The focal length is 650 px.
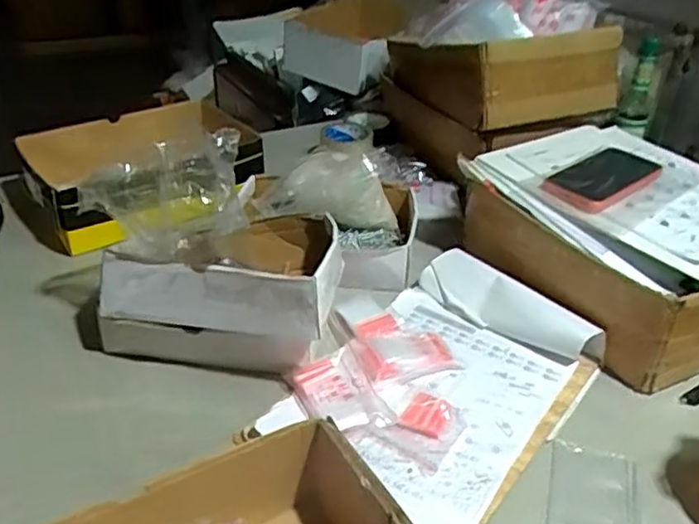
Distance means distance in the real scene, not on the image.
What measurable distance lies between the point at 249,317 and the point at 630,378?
0.39m

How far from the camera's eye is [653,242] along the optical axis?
669 mm

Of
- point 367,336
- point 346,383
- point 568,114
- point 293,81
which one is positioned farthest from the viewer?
point 293,81

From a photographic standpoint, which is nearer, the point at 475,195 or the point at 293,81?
the point at 475,195

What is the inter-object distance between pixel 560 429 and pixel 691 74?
57.0cm

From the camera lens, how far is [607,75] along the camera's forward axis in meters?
0.93

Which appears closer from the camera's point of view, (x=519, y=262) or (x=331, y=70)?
(x=519, y=262)

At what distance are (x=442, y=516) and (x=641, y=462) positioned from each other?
19.9 cm

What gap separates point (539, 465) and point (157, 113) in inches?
29.18

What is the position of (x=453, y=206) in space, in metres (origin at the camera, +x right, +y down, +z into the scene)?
(0.147, -0.079, 0.933)

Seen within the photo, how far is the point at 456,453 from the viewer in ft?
1.93

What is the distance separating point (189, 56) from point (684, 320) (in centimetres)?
196.3

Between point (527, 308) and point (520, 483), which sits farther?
point (527, 308)

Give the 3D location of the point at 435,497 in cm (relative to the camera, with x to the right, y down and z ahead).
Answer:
(7.3, 20.0, 55.3)

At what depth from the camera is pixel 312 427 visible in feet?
1.60

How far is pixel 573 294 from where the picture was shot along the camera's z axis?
28.02 inches

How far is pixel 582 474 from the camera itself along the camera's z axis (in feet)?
1.90

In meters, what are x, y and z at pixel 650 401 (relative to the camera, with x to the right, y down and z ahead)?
(0.303, 0.141, 0.664)

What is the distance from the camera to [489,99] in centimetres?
85.9

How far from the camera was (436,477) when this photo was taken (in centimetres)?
56.9

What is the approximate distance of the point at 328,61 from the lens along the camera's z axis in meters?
1.24

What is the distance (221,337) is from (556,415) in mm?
335

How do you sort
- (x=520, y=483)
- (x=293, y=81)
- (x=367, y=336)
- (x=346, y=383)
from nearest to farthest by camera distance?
(x=520, y=483)
(x=346, y=383)
(x=367, y=336)
(x=293, y=81)
